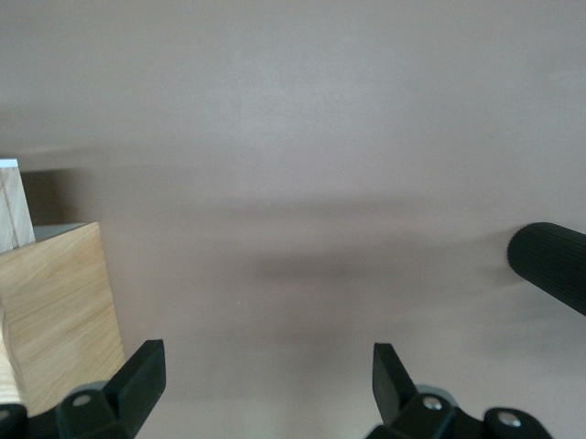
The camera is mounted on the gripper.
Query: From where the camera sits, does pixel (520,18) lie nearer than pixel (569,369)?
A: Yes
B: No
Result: A
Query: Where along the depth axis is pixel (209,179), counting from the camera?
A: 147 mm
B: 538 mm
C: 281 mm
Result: B
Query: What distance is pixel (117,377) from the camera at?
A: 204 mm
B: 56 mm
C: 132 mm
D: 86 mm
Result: C
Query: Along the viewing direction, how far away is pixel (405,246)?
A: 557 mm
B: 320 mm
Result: A
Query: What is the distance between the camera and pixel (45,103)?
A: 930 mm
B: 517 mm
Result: B
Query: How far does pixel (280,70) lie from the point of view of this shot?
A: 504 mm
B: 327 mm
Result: A
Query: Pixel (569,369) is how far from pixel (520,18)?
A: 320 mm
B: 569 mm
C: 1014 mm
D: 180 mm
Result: B
